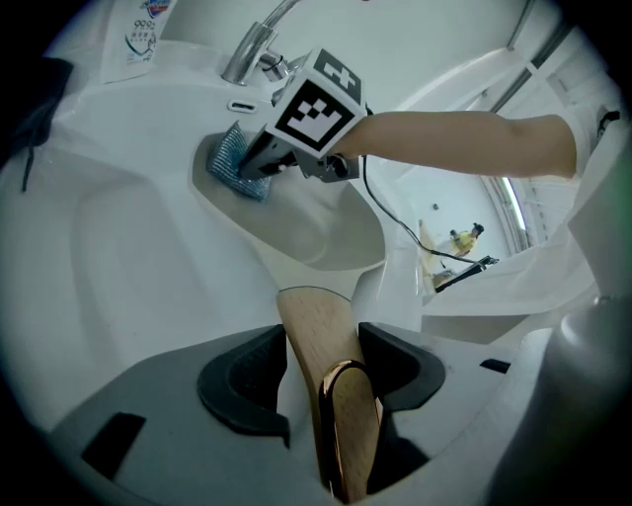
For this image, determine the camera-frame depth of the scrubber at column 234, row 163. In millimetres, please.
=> Roughly 196 mm.
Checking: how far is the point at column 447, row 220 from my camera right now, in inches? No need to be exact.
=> Maybe 90 in.
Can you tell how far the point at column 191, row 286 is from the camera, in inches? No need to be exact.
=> The camera is 5 in from the point at column 191, row 286.
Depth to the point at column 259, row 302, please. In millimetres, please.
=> 168 mm from the camera.
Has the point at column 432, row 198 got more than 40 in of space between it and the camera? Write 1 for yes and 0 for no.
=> 1
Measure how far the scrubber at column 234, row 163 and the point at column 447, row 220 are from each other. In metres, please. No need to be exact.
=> Best guess: 3.29 m.
